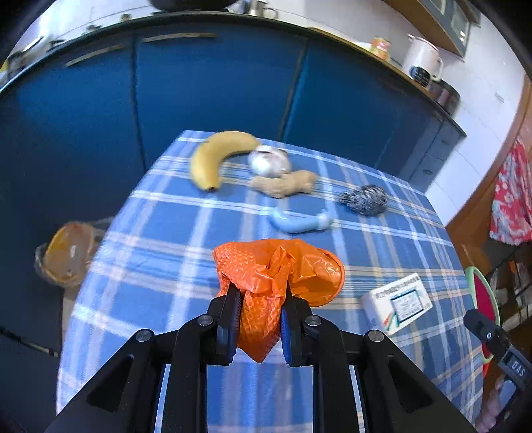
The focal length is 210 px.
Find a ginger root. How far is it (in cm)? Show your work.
Position in the image: (298, 181)
Endpoints: (282, 174), (285, 196)
Span in pixels = √((285 − 282)² + (196 − 174)²) = 22 px
True span ≈ 2.8 cm
Distance from the camera = focal length × true span / span in pixels = 210 × 2.8 / 22 = 26.7 cm
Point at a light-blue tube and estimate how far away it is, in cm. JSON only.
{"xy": [292, 224], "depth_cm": 21.7}
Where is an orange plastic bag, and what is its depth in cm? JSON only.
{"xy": [259, 268], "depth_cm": 10.4}
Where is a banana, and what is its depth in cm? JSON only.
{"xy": [222, 145], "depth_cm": 26.5}
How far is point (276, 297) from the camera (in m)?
0.093
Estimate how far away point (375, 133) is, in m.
0.604
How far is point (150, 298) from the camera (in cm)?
14.6
